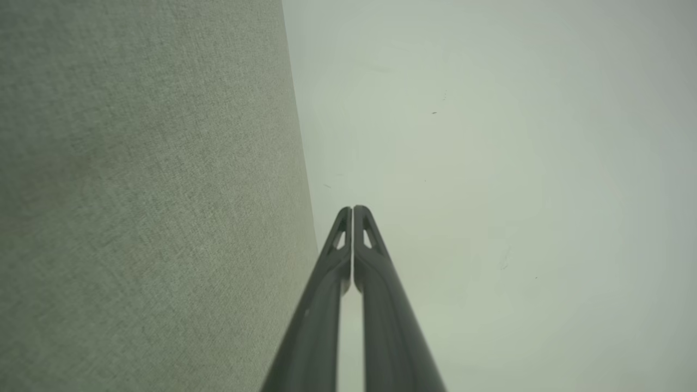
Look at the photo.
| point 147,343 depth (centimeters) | 15.7 |
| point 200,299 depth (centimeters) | 20.1 |
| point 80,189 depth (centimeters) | 11.9 |
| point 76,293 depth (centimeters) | 11.9 |
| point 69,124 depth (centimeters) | 11.3 |
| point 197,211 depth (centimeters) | 19.7 |
